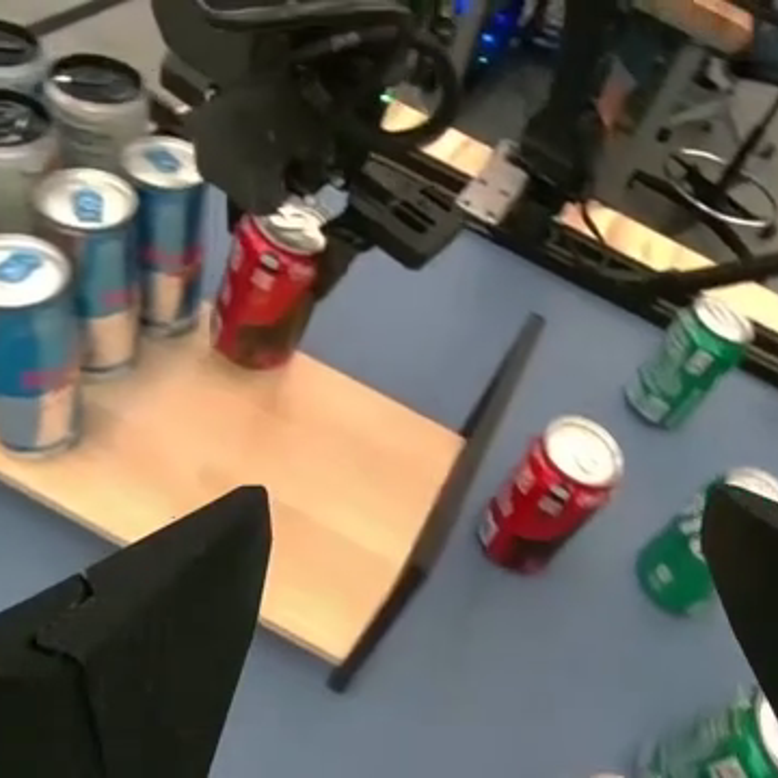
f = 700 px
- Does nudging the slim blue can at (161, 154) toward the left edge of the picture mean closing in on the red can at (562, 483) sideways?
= no
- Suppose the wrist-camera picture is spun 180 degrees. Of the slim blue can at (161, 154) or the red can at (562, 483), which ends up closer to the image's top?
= the red can
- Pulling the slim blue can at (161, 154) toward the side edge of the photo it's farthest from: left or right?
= right
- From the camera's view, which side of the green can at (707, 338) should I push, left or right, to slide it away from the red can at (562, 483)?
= left
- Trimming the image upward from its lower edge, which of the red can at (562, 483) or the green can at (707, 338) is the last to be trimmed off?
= the green can
